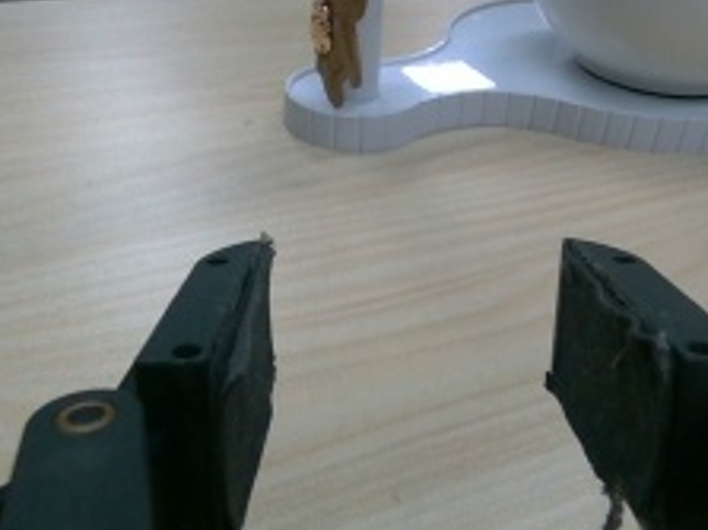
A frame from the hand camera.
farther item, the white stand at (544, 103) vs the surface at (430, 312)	the white stand at (544, 103)
